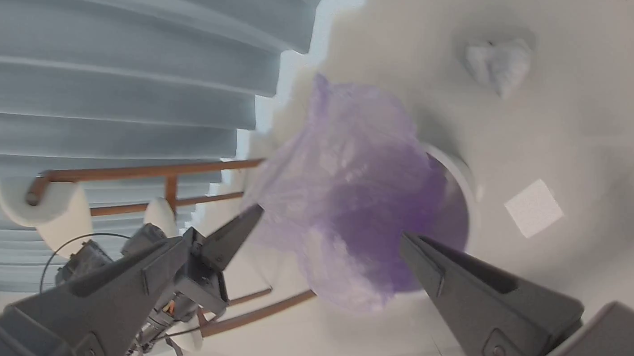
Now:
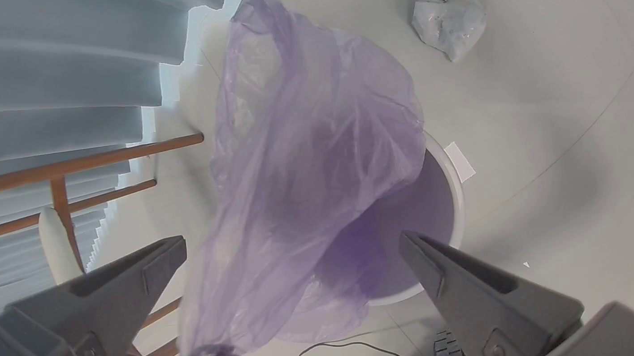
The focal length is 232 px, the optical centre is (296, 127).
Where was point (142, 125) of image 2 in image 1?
[237, 145]
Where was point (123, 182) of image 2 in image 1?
[214, 190]
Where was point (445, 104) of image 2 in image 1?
[497, 138]
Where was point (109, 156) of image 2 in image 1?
[213, 165]
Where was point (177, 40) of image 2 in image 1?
[271, 78]
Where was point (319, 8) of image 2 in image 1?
[388, 53]
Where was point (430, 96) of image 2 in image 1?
[483, 131]
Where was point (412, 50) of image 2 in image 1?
[467, 89]
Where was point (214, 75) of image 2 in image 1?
[301, 108]
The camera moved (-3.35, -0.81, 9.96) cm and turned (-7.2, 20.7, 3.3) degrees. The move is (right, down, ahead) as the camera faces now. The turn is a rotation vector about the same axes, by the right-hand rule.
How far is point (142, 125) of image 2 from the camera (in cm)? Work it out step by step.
Same point in image 1: (237, 145)
Lens distortion: too large to triangulate
Estimated depth ≈ 76.1 cm
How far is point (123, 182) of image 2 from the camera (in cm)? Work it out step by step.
Same point in image 1: (214, 190)
Lens distortion: too large to triangulate
Estimated depth ≈ 90.4 cm
